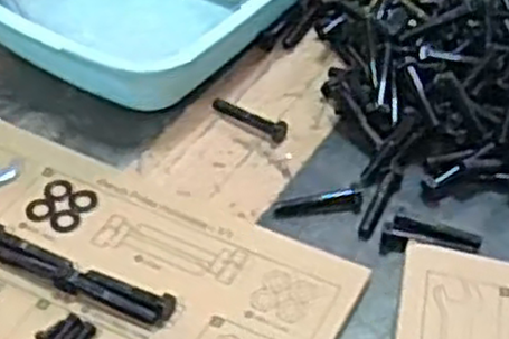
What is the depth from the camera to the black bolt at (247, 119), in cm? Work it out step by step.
Edge pixels: (215, 99), (285, 137)
Actual size across the view ≈ 5.9 cm
Size in pixels = √((285 - 215)² + (137 - 99)²) = 80 px
Focal length ≈ 850 px
Distance = focal length × actual size / size in pixels = 850 × 5.9 / 80 = 62.7 cm
